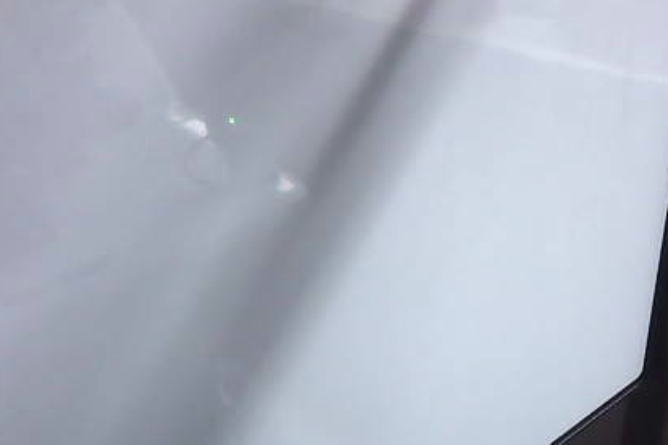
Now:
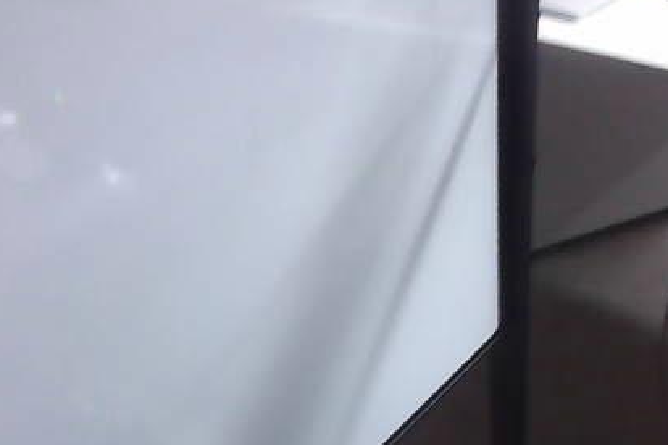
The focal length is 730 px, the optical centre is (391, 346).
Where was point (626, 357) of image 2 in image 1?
out of view
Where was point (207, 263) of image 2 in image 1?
[376, 277]
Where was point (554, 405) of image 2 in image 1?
out of view
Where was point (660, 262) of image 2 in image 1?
out of view
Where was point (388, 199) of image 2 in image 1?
[552, 232]
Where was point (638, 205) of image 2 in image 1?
out of view
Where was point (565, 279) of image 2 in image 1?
out of view
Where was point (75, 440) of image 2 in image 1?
[237, 427]
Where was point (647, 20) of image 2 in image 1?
out of view
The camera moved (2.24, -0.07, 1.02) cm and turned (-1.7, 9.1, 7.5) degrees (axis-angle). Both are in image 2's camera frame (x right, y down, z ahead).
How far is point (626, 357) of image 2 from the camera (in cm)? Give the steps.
In image 1: out of view, so can't triangulate
Depth by eye ≈ 167.8 cm
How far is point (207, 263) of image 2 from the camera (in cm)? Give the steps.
In image 1: (376, 277)
Lens distortion: small
With the camera's turn undone = (376, 277) rotated by (1.7, -9.1, -7.5) degrees = (248, 264)
Shift in x = 248 - 207 = 41 px
Pixels from centre = 248 - 391 = -143 px
Depth = (focal length · move right - pixels from centre · move ahead) / shift = (730 · 2.24 - (-143) · 1.02) / 41 = (1635.2 - (-145.86)) / 41 = 1781.06 / 41 = 43.4 cm
